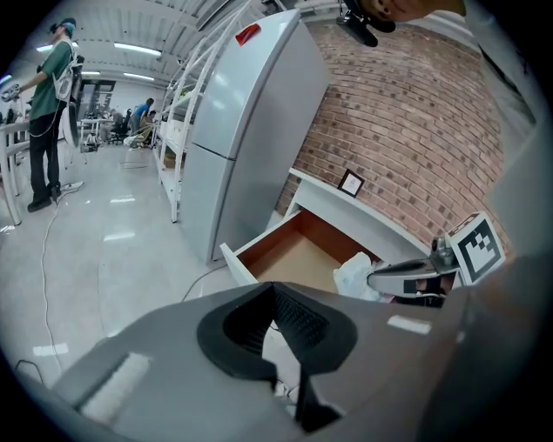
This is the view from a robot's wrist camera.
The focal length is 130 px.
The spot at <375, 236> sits 11 in from the camera.
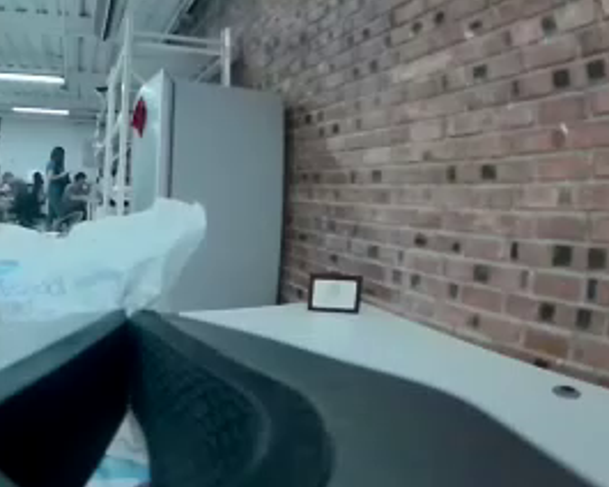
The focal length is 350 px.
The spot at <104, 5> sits 81 in from the camera.
